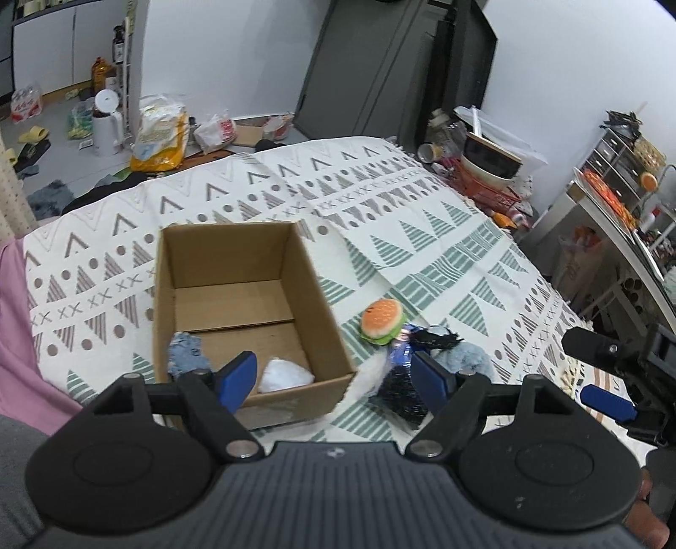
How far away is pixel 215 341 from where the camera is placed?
321 mm

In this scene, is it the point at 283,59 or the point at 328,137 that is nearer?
the point at 283,59

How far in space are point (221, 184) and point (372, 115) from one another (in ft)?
3.56

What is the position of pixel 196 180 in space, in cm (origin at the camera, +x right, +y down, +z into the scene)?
(-23.2, -17.1, 47.4)

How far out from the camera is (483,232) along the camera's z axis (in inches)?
24.76

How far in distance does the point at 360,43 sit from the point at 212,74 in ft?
2.26

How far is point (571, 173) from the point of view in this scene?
2.581 feet

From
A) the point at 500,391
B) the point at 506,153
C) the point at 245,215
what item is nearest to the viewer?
the point at 500,391

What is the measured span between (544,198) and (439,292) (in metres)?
0.80

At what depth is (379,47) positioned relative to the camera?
110.8cm

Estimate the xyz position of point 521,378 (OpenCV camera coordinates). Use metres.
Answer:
(0.290, 0.151, 0.409)

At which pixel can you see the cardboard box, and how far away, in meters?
[236, 304], 0.360 meters

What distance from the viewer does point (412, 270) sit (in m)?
0.49

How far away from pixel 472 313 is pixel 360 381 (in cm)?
21.8

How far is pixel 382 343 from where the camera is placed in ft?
1.17

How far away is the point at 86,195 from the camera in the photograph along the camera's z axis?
0.79 meters

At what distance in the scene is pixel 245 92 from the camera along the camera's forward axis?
4.221ft

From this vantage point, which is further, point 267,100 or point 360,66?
point 267,100
